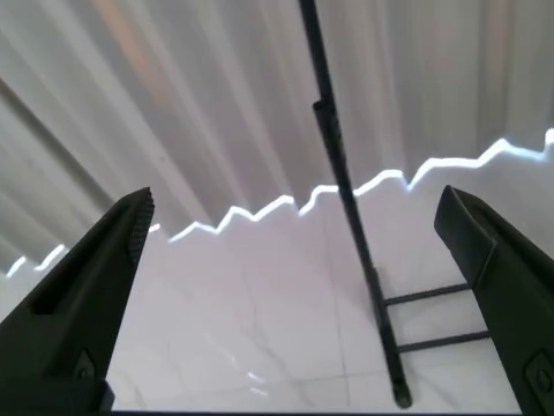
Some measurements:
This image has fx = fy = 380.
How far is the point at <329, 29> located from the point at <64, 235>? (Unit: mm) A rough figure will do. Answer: 1347 mm
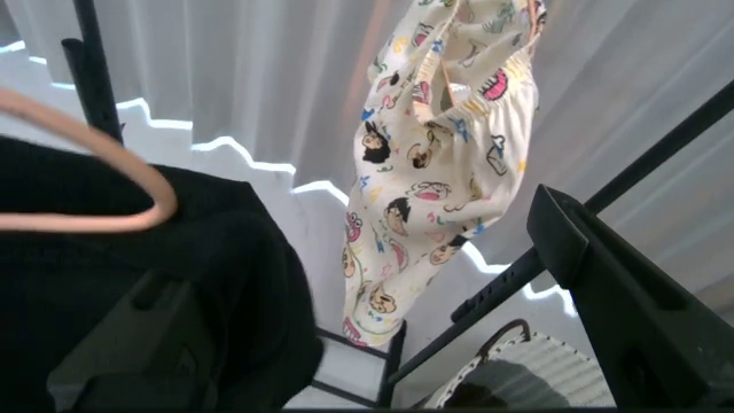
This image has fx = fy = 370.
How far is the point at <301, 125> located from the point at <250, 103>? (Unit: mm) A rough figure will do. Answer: 179 mm
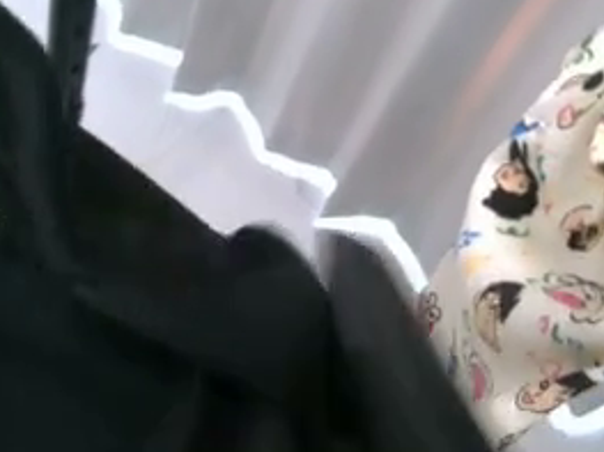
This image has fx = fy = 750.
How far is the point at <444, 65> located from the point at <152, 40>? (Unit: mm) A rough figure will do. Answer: 639 mm
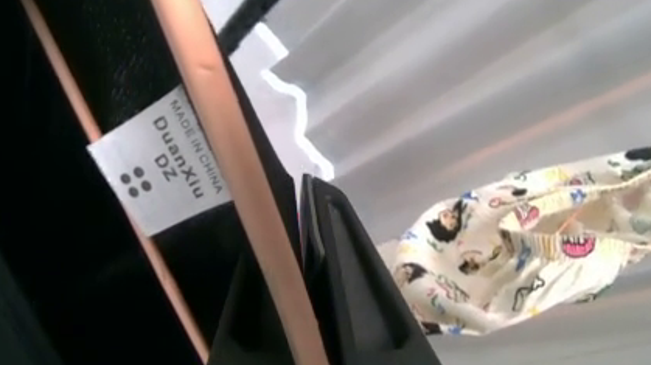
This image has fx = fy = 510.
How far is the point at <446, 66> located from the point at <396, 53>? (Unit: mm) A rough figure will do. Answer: 148 mm
